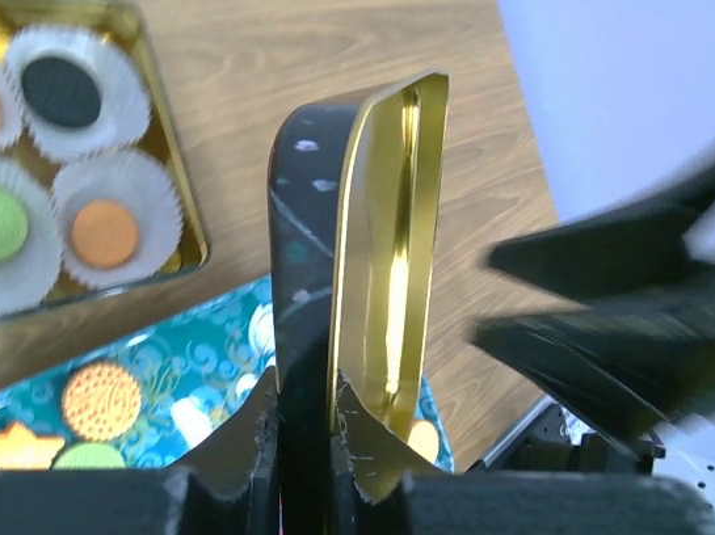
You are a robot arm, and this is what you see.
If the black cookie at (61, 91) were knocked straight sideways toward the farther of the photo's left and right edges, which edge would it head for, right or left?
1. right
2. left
1. right
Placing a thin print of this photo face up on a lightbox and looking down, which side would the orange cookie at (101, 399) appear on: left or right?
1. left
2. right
1. left
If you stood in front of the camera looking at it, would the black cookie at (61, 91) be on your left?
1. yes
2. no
2. no
